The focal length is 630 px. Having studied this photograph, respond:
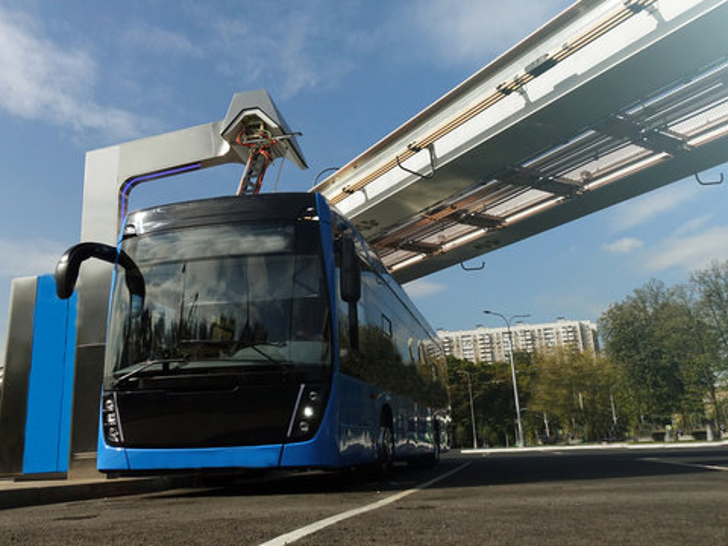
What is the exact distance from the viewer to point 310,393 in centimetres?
648

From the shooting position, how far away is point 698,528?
338 cm

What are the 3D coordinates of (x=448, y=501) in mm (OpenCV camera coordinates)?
(711, 1932, 5370)

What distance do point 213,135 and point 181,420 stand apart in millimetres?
8130

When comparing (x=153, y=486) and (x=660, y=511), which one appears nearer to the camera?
(x=660, y=511)

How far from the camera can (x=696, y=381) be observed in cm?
4373

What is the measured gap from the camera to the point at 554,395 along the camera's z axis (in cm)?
5690

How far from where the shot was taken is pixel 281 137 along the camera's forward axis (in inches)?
539

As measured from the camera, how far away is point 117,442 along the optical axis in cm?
671

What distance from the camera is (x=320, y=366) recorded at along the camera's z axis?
21.6 ft

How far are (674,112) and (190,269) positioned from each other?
9.05 m

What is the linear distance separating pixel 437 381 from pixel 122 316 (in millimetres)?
10168

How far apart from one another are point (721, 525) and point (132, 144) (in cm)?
1251

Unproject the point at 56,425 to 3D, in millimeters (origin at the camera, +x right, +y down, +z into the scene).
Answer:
(-5500, 2728, 11371)

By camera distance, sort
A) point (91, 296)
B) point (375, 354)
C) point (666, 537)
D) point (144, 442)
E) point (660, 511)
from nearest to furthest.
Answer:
point (666, 537)
point (660, 511)
point (144, 442)
point (375, 354)
point (91, 296)

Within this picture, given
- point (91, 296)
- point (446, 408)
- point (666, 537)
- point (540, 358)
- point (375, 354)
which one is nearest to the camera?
point (666, 537)

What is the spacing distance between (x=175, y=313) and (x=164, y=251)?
903 millimetres

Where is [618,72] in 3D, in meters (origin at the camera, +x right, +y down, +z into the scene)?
(3.93, -3.11, 9.80)

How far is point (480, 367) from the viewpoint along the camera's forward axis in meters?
68.5

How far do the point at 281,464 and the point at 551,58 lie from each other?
25.9ft

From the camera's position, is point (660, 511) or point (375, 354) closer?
point (660, 511)

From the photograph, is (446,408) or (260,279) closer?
(260,279)

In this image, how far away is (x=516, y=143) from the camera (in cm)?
1204
